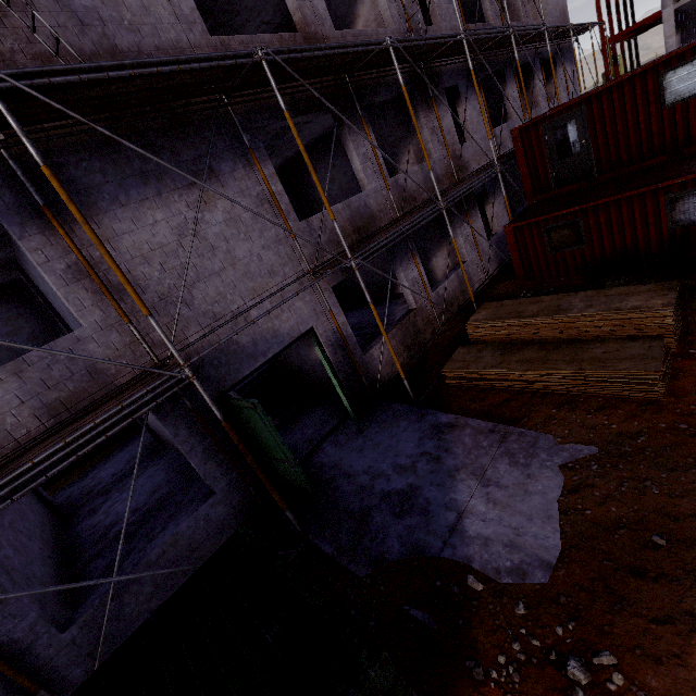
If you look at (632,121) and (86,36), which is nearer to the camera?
(86,36)

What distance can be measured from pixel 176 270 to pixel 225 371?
87.4 inches

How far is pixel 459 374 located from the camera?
8.95m

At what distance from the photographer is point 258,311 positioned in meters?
7.88

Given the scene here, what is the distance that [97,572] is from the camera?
8312 millimetres

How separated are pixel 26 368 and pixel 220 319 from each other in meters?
3.12

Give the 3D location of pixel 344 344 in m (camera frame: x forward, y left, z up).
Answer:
(9.55, 0.10, 0.10)

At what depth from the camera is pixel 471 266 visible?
14.0 meters

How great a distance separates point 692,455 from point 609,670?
346 centimetres

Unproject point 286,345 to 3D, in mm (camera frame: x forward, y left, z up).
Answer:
(8344, 1473, 65)

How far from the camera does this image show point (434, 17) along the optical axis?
12.9 metres

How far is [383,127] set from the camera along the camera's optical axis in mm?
13555

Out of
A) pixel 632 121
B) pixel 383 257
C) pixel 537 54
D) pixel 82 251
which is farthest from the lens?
pixel 537 54

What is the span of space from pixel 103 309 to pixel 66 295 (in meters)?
0.53

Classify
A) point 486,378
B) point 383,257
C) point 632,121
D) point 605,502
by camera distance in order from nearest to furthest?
point 605,502 < point 486,378 < point 632,121 < point 383,257

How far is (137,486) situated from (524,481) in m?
11.5

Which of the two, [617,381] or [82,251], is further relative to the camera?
[617,381]

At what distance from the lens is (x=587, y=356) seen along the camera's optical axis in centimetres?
717

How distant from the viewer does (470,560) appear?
529 centimetres

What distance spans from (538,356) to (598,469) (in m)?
2.82

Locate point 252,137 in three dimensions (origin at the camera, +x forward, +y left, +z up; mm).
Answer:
(7848, 2146, 4745)

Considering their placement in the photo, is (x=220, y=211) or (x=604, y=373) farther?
(x=220, y=211)

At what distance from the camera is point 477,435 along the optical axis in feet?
24.1
